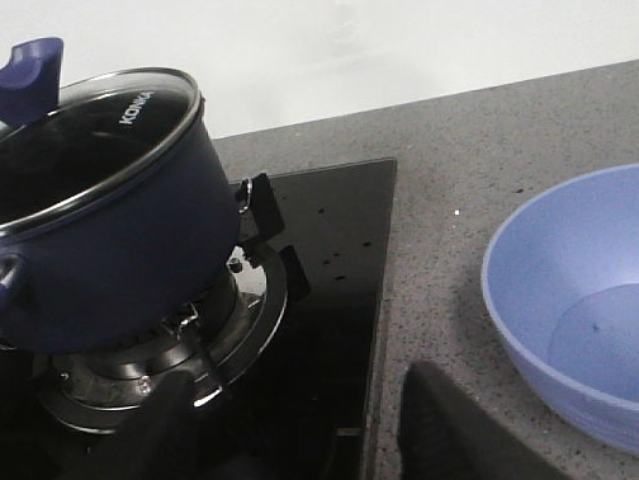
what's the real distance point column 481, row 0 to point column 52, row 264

421 mm

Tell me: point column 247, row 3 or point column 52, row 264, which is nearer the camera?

point column 52, row 264

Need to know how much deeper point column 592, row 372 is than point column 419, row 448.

199 mm

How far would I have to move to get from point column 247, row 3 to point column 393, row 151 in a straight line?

185 mm

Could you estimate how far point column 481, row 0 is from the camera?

534 mm

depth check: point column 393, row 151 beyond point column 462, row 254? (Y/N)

Y

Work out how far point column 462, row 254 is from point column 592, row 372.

125 mm

